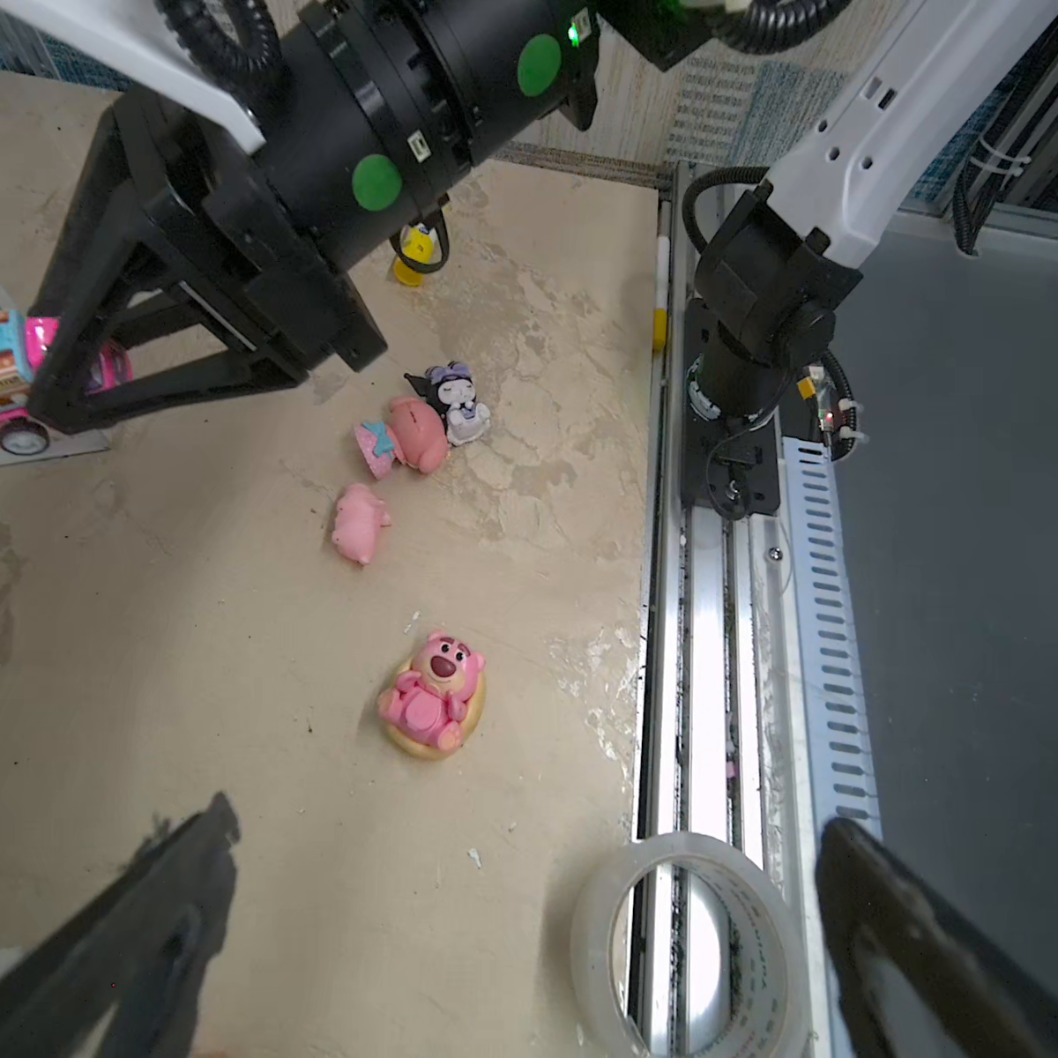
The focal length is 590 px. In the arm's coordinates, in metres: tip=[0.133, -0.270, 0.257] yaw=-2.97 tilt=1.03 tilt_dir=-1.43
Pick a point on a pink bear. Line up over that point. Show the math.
Pink bear: at (434, 696)
Going straight down, the gripper lands at: (498, 891)
Offset right in the picture: about -0.036 m
Offset up in the picture: about 0.083 m
Picture right, in the arm's axes = (cos(yaw), sin(yaw)) = (cos(-2.97), sin(-2.97)) = (-0.985, -0.171)
Picture up, in the arm's axes = (-sin(yaw), cos(yaw)) = (0.171, -0.985)
Move = offset right * picture right + offset up * picture up = -0.036 * (-0.985, -0.171) + 0.083 * (0.171, -0.985) = (0.050, -0.076) m
Goal = tip + move = (0.133, -0.270) + (0.050, -0.076) = (0.183, -0.346) m
Length of the move = sqrt(0.050^2 + (-0.076)^2) = 0.091 m
Lined up before moving (within 0.02 m)? 0.091 >= 0.02, so no
